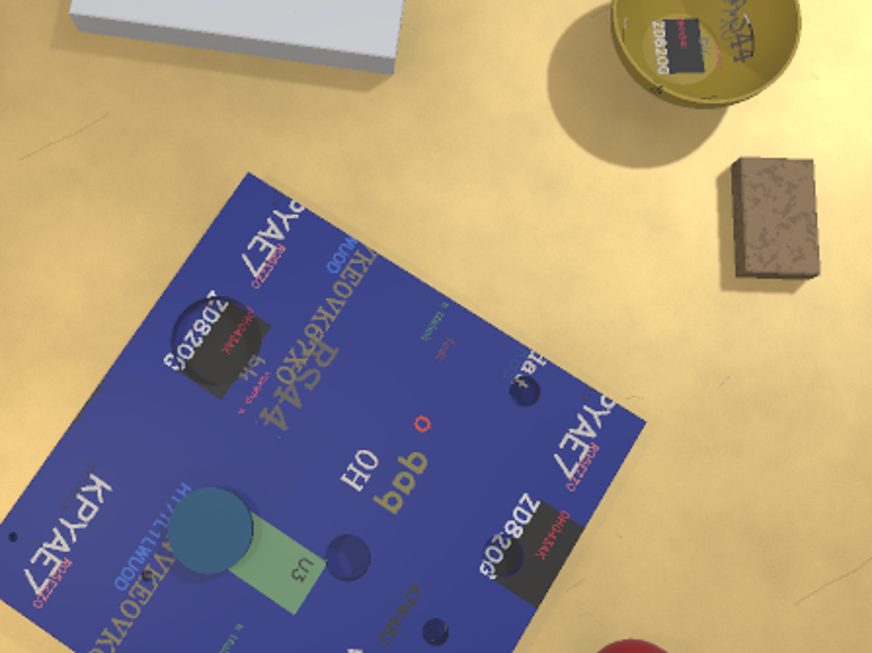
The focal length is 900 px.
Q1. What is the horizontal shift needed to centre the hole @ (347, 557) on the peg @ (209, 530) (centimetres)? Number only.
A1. 5.9

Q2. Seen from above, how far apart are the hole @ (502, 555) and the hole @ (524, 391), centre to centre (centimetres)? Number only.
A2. 7.1

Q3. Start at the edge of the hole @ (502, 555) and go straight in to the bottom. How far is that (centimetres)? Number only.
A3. 0.9

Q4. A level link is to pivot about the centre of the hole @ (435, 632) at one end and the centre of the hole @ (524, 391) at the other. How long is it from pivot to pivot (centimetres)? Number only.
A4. 11.0

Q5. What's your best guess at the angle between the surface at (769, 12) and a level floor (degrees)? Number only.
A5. 61

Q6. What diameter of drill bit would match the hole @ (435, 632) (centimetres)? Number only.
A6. 1.1

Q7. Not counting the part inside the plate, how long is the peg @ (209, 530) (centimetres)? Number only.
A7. 0.8

